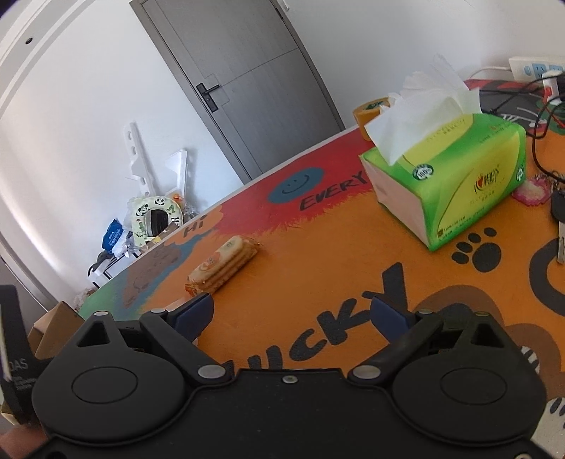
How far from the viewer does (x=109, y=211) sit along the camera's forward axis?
1.78 metres

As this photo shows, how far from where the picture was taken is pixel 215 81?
1.53 m

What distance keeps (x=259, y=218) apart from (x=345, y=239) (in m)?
0.16

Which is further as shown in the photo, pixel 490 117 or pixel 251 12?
pixel 251 12

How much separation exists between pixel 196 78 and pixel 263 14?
0.66 m

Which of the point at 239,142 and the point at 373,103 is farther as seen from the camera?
the point at 239,142

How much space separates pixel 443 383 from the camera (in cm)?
4.7

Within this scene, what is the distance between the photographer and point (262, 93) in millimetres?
1633

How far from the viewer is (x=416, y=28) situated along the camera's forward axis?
1.777 feet

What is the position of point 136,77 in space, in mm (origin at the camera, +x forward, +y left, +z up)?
(1371, 1068, 1089)

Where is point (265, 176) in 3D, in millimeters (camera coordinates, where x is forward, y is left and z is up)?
(503, 49, 111)

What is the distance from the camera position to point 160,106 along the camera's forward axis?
152.1 cm

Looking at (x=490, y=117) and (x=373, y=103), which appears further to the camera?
(x=373, y=103)

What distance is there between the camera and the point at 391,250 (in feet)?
0.68

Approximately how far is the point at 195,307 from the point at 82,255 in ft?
8.55

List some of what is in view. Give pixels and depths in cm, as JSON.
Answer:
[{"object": "green tissue box", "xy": [448, 180], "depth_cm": 14.9}]

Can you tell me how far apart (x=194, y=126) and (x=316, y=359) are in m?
1.83

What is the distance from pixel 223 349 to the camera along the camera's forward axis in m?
0.21
